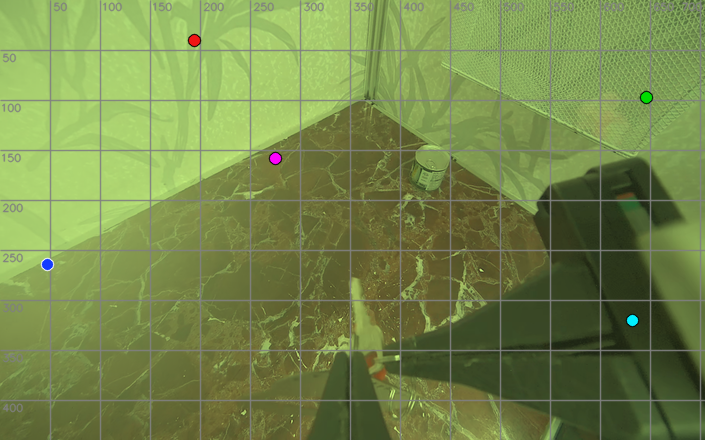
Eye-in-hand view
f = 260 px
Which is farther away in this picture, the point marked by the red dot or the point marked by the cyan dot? The point marked by the red dot.
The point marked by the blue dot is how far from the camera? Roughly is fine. 447 millimeters.
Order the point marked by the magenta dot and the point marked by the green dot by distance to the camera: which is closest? The point marked by the green dot.
